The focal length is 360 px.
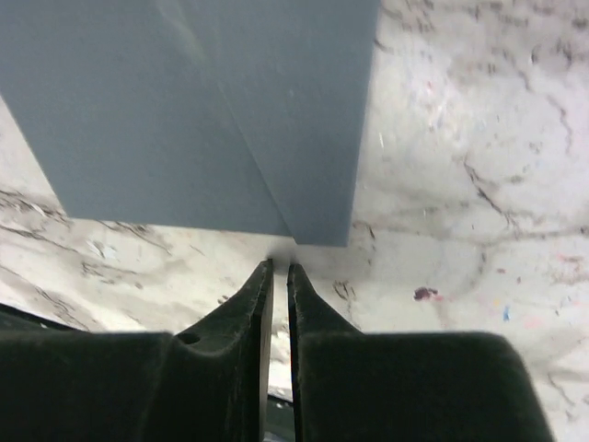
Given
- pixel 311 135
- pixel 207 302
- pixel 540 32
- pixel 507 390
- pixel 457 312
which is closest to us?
pixel 507 390

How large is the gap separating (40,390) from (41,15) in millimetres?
108

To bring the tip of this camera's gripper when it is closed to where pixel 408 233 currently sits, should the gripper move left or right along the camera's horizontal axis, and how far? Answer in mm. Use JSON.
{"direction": "right", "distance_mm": 46}

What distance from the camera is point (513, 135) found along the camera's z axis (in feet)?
0.330

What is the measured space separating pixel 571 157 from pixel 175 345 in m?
0.116

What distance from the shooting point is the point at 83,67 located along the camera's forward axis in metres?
0.105

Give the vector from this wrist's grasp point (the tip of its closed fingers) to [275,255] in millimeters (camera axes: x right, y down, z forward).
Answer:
(-3, -6, -1)

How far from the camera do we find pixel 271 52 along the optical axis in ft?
0.310

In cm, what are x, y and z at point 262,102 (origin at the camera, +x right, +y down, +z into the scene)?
(-1.0, -3.5, 10.4)

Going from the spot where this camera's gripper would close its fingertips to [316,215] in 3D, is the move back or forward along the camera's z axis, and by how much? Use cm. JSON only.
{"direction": "back", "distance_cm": 1.9}

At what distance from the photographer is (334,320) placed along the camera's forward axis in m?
0.086

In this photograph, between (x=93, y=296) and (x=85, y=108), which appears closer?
(x=85, y=108)

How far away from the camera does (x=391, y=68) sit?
0.306 feet

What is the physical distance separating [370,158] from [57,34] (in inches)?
3.79

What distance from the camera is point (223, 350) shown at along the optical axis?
0.211 ft

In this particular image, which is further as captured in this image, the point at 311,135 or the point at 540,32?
the point at 311,135

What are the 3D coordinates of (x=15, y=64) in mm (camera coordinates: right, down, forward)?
(-85, -48, 107)

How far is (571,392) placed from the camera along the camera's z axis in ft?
0.615

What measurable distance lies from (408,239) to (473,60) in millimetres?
64

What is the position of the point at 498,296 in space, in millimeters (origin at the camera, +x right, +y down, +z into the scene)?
(82, 30, 146)

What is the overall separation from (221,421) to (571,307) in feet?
0.486

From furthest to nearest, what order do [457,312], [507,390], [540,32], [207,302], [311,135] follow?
[207,302]
[457,312]
[311,135]
[540,32]
[507,390]

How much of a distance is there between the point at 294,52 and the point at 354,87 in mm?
19

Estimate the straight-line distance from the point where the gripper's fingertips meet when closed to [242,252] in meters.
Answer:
0.018

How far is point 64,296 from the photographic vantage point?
0.639 feet

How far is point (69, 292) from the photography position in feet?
0.627

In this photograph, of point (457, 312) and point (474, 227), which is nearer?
point (474, 227)
